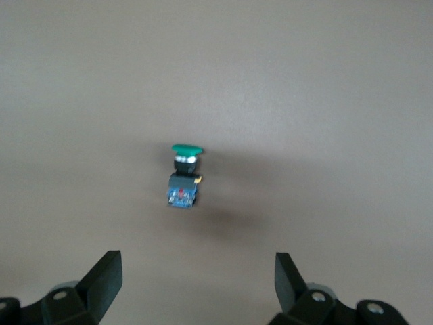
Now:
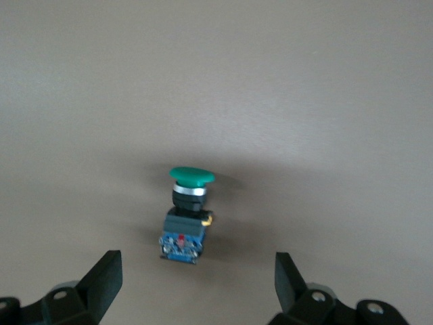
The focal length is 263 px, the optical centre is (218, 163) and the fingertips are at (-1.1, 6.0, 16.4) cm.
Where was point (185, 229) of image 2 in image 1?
[183, 185]
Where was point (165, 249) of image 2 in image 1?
[170, 200]
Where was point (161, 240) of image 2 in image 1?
[167, 194]
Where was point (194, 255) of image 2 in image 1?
[190, 203]
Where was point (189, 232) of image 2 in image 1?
[186, 187]
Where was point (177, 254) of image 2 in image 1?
[178, 203]
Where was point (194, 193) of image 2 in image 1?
[188, 161]
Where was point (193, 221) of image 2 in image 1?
[189, 180]
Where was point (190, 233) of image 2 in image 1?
[187, 187]
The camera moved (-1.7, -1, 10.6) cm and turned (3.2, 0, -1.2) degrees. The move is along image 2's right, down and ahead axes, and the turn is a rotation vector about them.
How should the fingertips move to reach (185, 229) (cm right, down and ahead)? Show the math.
In image 1: (183, 185)
Lens distortion: small
Without the rotation = (183, 185) rotated by (-3.2, 0, 1.2) degrees = (182, 199)
Shift in y = 199 - 229 = -30 px
Pixels from centre = 199 - 163 = 36 px
Depth = (focal length × move down - pixels from centre × move ahead) / shift = (263 × (-1) - 36 × 10.6) / (-30) = (-263 - 381.6) / (-30) = -644.6 / (-30) = 21.5 cm
Right of the camera = (x - centre x) × depth / focal length = (185 - 218) × 21.5 / 263 = -2.7 cm
Down from the camera = (y - centre y) × depth / focal length = (229 - 163) × 21.5 / 263 = 5.4 cm
Offset = (right, down, depth) - fingertips = (-2.7, 5.4, 21.5) - (-1.1, 6.0, 16.4) = (-1.6, -0.6, 5.1) cm
Between the fingers? no
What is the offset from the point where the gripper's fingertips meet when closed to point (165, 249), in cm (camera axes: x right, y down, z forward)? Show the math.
In image 1: (170, 200)
Lens distortion: small
Without the rotation = (170, 200) rotated by (-3.2, 0, 1.2) degrees = (169, 214)
Shift in y = 214 - 249 = -35 px
Pixels from centre = 214 - 163 = 51 px
Depth = (focal length × move down - pixels from centre × move ahead) / shift = (263 × (-1) - 51 × 10.6) / (-35) = (-263 - 540.6) / (-35) = -803.6 / (-35) = 23.0 cm
Right of the camera = (x - centre x) × depth / focal length = (165 - 218) × 23.0 / 263 = -4.6 cm
Down from the camera = (y - centre y) × depth / focal length = (249 - 163) × 23.0 / 263 = 7.5 cm
Offset = (right, down, depth) - fingertips = (-4.6, 7.5, 23.0) - (-1.1, 6.0, 16.4) = (-3.5, 1.5, 6.6) cm
Between the fingers? no
